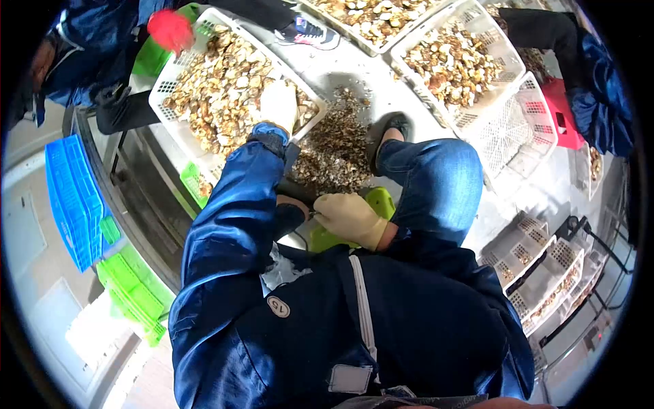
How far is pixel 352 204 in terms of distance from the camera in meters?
0.36

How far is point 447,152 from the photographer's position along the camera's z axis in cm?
27.5

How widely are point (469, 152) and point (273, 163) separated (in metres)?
0.32

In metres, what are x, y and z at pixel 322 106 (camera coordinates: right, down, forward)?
(0.002, -0.191, 0.412)

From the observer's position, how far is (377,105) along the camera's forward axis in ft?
2.24

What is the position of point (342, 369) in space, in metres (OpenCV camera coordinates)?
(0.015, 0.125, 0.113)

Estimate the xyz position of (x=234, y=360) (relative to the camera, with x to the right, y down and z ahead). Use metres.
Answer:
(-0.077, 0.145, 0.132)

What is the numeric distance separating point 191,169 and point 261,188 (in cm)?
72.8

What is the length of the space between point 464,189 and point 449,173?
1.32 inches

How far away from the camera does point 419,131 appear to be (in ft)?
2.21

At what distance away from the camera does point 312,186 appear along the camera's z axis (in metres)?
0.83

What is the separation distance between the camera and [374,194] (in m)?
0.77

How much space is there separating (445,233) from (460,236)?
0.126 feet

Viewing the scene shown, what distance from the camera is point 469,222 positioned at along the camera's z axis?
0.964 feet

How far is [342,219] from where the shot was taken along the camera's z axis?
1.156 feet

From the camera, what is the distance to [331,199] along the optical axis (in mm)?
372
